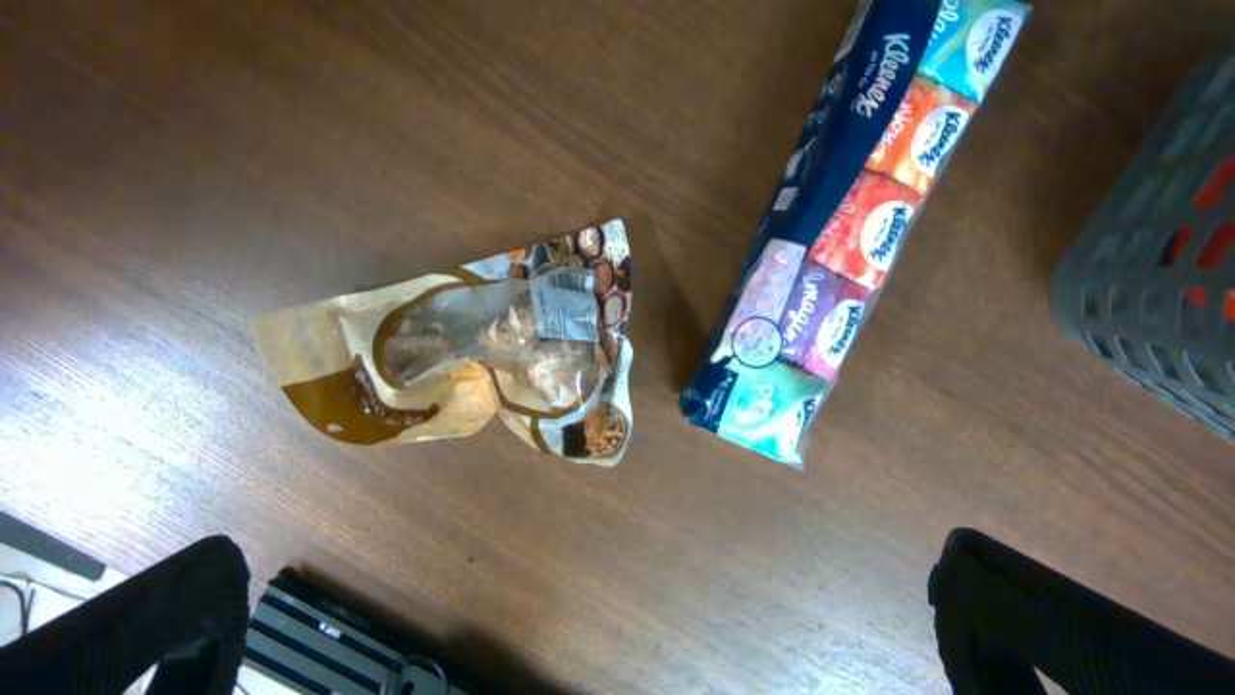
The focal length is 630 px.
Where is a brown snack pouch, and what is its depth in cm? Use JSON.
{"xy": [487, 338], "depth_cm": 35.7}
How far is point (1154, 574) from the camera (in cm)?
41.0
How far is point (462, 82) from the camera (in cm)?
37.0
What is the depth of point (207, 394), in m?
0.40
